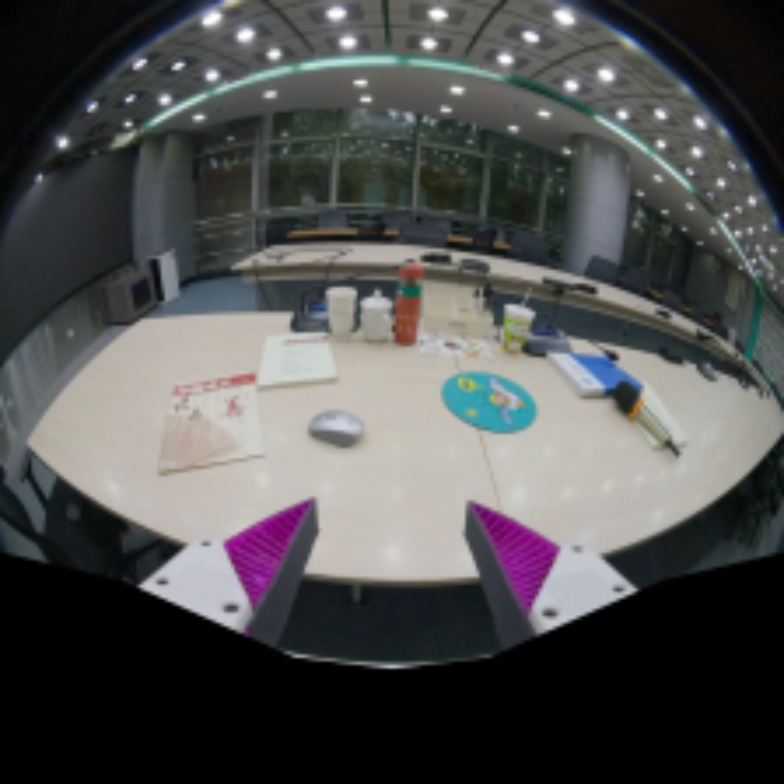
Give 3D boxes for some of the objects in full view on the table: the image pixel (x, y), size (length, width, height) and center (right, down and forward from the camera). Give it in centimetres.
- silver computer mouse: [341, 428]; [9.3, 5.0, 3.2]; [-9.4, 6.5, 52.6] cm

